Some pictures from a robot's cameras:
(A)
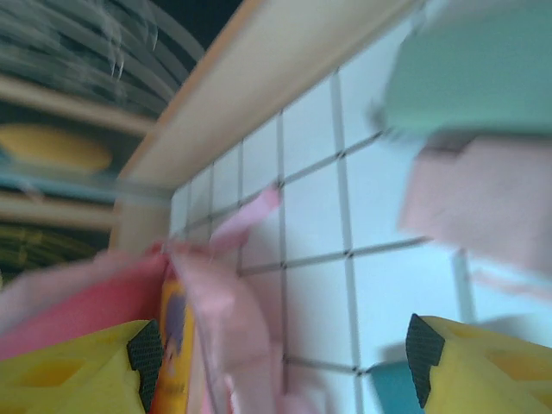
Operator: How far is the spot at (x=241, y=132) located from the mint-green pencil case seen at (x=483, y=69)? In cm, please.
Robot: That's roughly 37.8 cm.
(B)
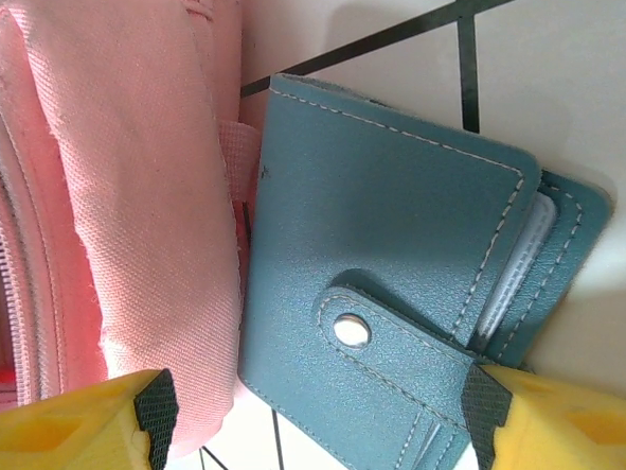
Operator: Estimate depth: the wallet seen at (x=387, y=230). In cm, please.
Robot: 9.3 cm, roughly.
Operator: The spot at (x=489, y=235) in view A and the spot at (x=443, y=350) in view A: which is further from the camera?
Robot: Farther: the spot at (x=489, y=235) in view A
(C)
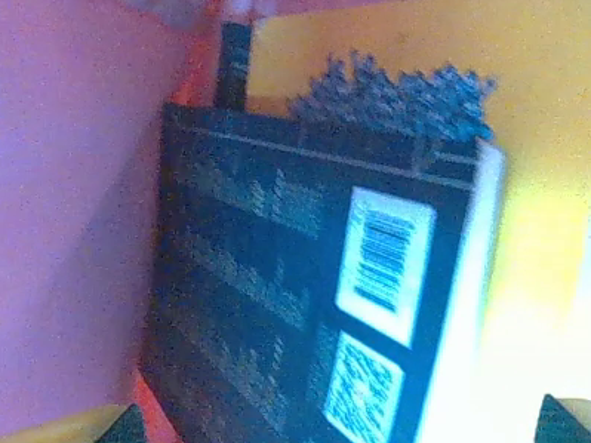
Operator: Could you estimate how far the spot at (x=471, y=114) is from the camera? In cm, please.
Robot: The spot at (x=471, y=114) sits about 12.9 cm away.
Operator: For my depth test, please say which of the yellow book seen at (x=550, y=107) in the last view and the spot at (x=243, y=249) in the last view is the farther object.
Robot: The spot at (x=243, y=249) in the last view is further away.
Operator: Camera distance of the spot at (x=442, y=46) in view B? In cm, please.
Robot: Approximately 9.3 cm.
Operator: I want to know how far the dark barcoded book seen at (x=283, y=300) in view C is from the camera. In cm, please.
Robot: 17.8 cm from the camera.
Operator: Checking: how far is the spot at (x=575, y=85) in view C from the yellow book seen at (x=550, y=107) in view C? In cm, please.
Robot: About 0.6 cm.
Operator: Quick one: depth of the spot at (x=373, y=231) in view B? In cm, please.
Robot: I'd estimate 9.6 cm.
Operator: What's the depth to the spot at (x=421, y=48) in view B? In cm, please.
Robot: 9.8 cm, roughly.
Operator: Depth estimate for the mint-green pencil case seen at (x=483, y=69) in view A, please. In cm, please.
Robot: About 19.2 cm from the camera.
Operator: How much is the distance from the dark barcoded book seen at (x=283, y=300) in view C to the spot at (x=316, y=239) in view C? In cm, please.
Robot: About 2.5 cm, straight-line.
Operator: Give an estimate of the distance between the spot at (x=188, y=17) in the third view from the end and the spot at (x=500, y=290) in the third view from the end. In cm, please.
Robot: Straight line: 35.4 cm.
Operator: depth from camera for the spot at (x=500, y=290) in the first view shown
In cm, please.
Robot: That's 21.0 cm.
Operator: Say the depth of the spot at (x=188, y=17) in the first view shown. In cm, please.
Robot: Close to 33.5 cm.
